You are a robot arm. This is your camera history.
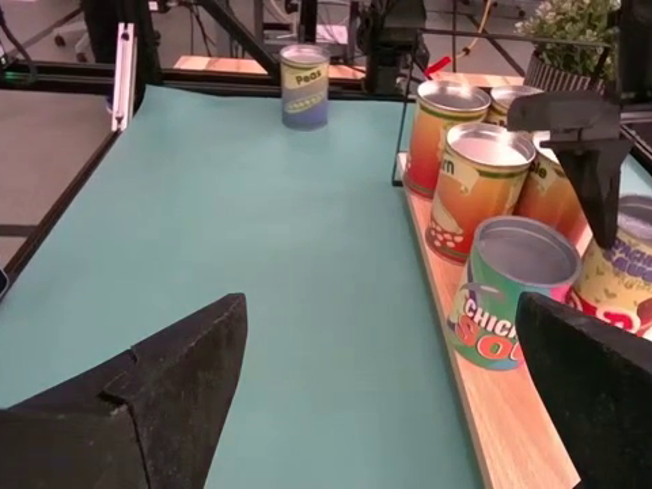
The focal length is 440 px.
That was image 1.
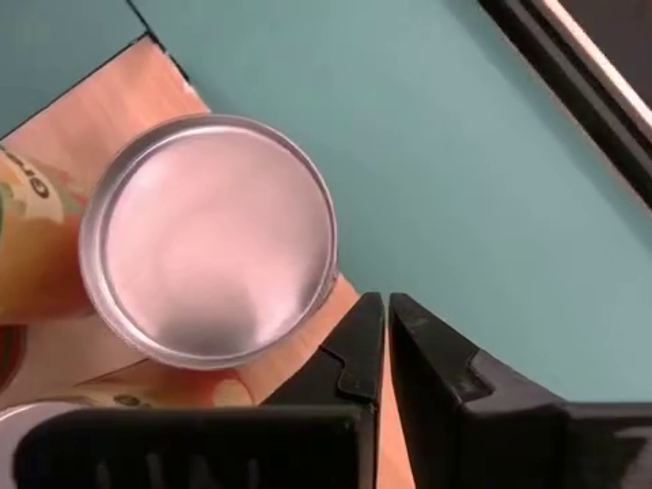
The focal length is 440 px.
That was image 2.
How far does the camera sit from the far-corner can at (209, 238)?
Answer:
14.3 cm
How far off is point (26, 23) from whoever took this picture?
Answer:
28.5 cm
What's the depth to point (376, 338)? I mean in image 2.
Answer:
7.9 cm
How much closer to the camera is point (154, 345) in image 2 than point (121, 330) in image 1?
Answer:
23.2 cm
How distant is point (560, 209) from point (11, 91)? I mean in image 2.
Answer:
34.1 cm
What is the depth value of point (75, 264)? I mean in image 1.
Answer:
42.3 cm
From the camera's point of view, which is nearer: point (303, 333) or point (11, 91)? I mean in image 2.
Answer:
point (303, 333)
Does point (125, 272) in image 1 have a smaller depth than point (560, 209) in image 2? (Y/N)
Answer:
N
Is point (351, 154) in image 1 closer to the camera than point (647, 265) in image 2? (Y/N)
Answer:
N
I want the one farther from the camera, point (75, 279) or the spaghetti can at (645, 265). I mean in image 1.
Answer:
point (75, 279)
